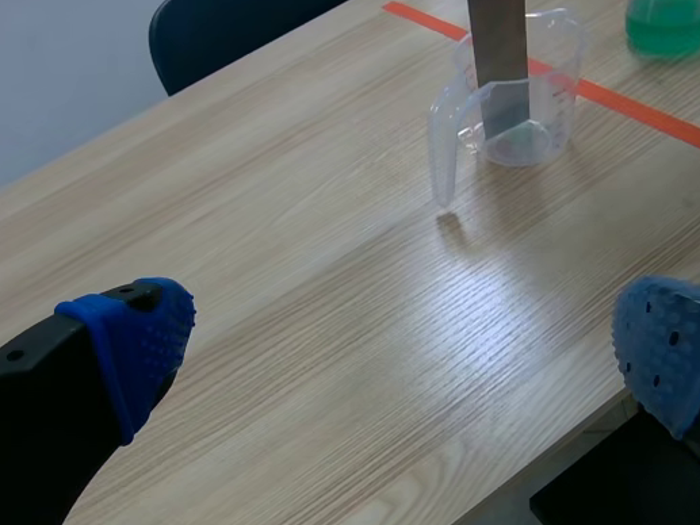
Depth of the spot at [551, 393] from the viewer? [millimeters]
293 mm.
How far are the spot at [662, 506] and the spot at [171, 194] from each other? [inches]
20.8 in.
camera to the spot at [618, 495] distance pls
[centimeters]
46.0 cm.
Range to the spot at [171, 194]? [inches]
20.5 in.
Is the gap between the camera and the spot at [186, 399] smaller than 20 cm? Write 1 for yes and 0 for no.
0
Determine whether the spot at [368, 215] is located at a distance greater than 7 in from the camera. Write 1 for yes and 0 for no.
1
